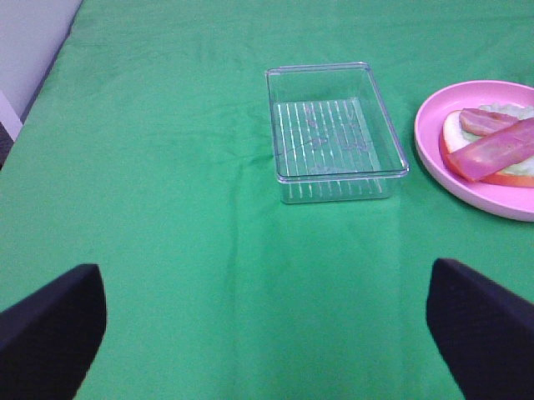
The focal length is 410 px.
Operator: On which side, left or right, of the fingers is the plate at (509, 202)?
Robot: Right.
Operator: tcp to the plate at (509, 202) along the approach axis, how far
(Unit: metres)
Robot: 0.297m more.
